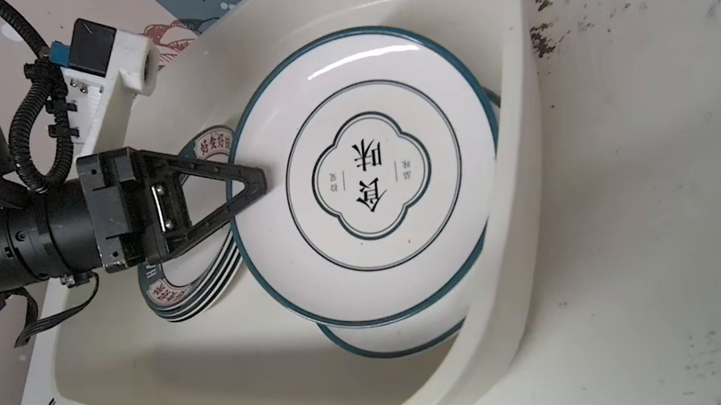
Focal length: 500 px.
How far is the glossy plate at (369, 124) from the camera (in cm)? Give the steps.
Actual size ≈ 18.4 cm
Opposite edges: (351, 326), (371, 27)
Size in the image = √((371 - 351)² + (326 - 27)²) = 300 px
Distance from the camera = focal length · actual size / size in the image = 500 · 18.4 / 300 = 30.7 cm
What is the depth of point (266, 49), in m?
0.455
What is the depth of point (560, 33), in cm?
30.7
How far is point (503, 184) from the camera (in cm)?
19.7
